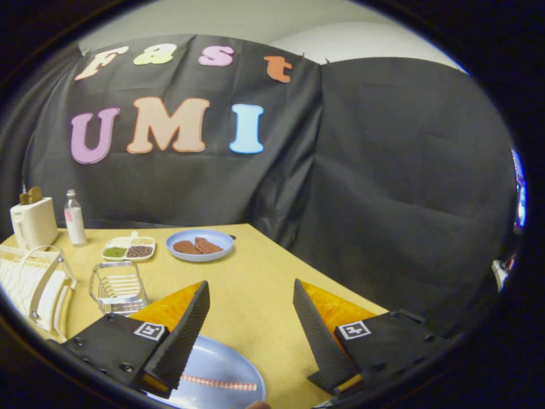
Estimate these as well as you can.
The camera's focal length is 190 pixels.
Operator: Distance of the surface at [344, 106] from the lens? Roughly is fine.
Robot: 856 mm
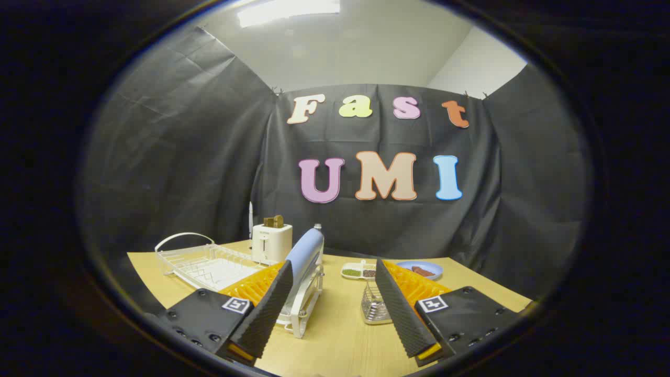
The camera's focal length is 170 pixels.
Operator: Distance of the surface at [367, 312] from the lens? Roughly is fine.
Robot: 288 mm
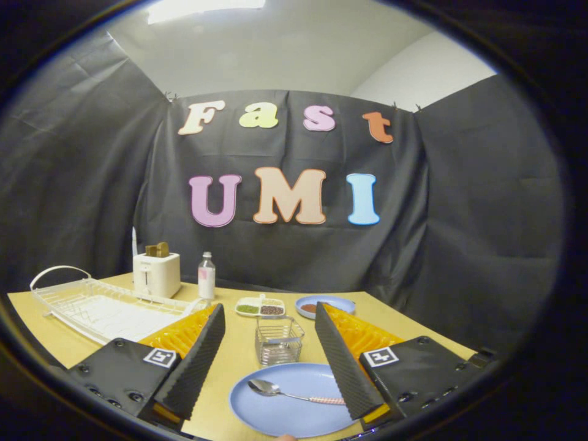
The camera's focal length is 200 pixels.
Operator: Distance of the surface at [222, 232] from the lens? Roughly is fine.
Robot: 1009 mm
